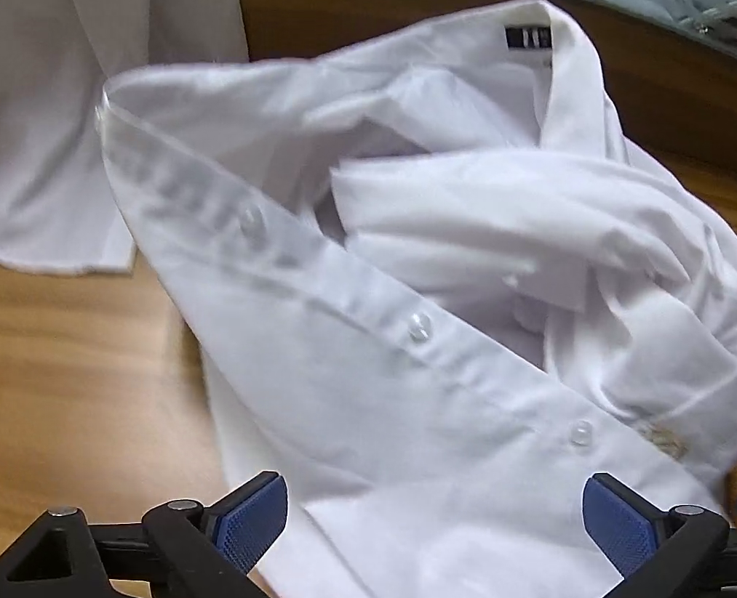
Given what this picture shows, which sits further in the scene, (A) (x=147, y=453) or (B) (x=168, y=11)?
(B) (x=168, y=11)

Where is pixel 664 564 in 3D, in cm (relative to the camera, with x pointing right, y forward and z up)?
(4.5, 6.8, -4.1)

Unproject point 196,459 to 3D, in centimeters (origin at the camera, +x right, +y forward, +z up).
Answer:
(-9.4, 27.4, -8.3)

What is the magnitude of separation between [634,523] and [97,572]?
0.332ft

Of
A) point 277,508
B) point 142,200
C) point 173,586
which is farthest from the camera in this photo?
point 142,200

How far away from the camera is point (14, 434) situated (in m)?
0.266

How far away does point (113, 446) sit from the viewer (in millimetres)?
272

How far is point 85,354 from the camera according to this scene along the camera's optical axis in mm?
296

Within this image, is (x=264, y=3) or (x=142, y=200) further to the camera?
(x=264, y=3)

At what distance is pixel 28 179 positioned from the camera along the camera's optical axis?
334 mm

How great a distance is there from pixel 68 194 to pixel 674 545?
1.292 feet

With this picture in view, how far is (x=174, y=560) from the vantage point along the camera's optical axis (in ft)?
0.249

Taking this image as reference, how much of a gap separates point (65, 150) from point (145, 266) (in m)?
0.123

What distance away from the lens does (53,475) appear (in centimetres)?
25.8

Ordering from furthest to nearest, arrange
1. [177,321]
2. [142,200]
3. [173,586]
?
[177,321], [142,200], [173,586]

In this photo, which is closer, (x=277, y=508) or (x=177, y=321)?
(x=277, y=508)

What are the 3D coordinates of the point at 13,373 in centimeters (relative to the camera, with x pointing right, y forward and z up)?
(-22.1, 28.4, -3.9)

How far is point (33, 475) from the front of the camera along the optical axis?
256 mm

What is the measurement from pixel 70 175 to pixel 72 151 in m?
0.020

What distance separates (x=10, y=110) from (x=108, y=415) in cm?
24.2

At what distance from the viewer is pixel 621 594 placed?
0.062m

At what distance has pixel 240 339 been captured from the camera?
0.227 m

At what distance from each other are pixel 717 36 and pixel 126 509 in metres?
0.579
